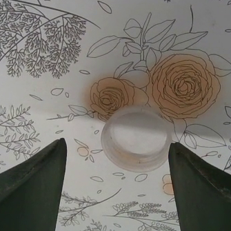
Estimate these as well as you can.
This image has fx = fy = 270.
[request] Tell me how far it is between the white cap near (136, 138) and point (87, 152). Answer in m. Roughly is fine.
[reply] 0.04 m
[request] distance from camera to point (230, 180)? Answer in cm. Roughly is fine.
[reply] 9 cm
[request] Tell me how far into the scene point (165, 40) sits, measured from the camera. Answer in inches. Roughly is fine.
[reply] 5 in
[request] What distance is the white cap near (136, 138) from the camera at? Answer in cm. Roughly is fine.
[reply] 17 cm
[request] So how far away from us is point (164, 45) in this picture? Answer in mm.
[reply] 141 mm
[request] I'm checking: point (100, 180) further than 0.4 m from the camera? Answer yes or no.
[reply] no
